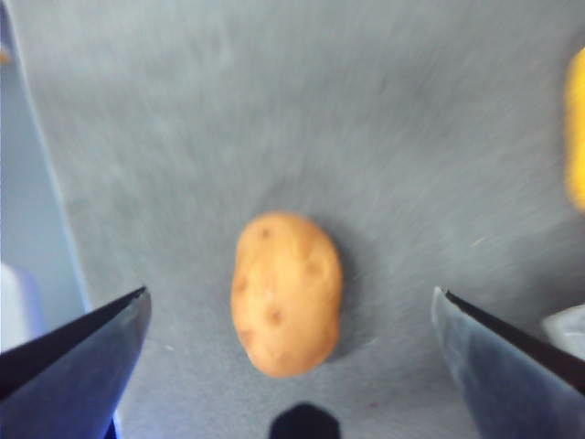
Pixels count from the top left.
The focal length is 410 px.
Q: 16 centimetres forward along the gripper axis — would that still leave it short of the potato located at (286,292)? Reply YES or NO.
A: NO
